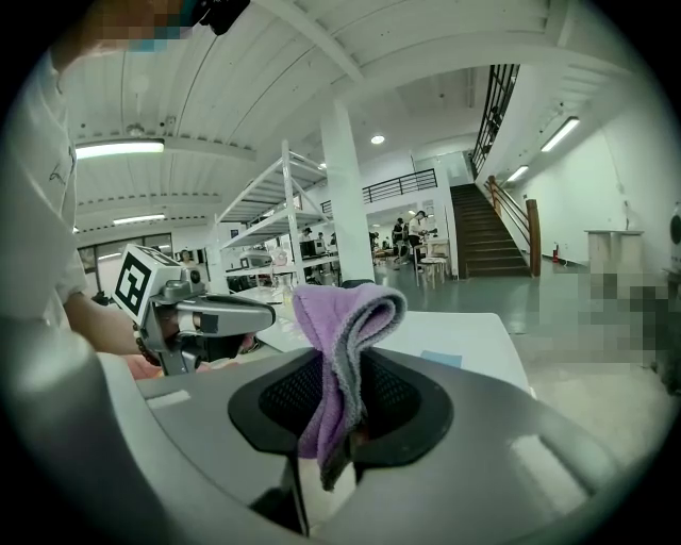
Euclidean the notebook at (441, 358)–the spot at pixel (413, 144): 26.4 feet
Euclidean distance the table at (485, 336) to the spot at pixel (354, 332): 2.6 feet
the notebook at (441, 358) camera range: 1.6 feet
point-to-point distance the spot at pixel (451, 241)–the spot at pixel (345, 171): 7.9 feet
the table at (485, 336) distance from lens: 1.7 feet
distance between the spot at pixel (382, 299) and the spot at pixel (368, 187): 24.7 feet
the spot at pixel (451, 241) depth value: 8.6 feet
